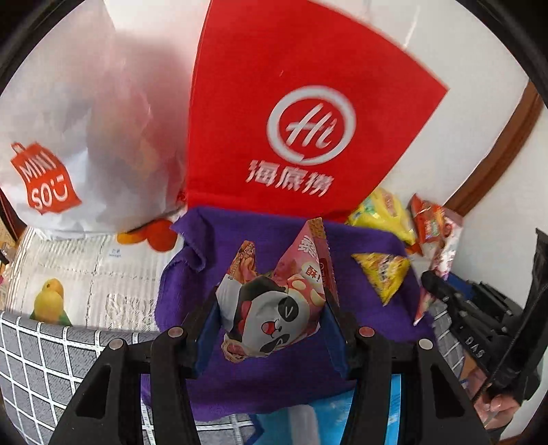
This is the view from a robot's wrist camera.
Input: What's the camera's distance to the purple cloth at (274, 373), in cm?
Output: about 17.3 cm
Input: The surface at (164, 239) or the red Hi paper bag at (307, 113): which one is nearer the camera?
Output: the red Hi paper bag at (307, 113)
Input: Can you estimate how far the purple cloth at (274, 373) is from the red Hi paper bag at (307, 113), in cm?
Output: about 24.1 cm
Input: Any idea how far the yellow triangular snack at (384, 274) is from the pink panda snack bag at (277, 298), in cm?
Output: about 22.3 cm
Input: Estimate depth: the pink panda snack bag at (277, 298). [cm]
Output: about 9.1 cm
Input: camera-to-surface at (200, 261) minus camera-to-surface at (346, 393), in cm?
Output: about 6.8 cm
